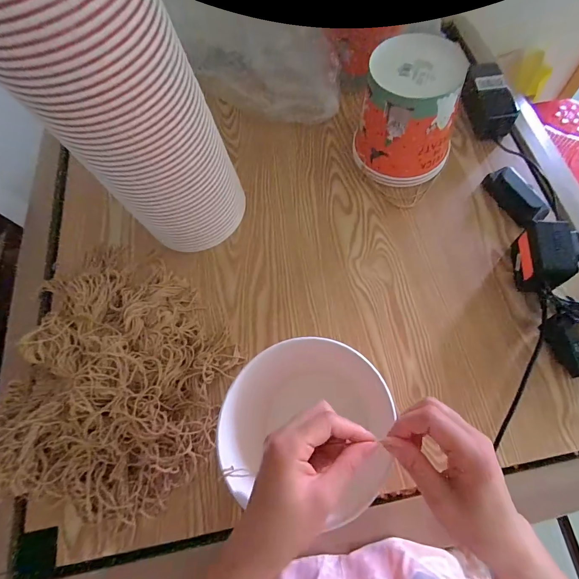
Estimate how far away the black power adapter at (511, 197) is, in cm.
52.2
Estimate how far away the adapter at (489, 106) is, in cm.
58.3
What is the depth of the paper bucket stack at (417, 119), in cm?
49.9
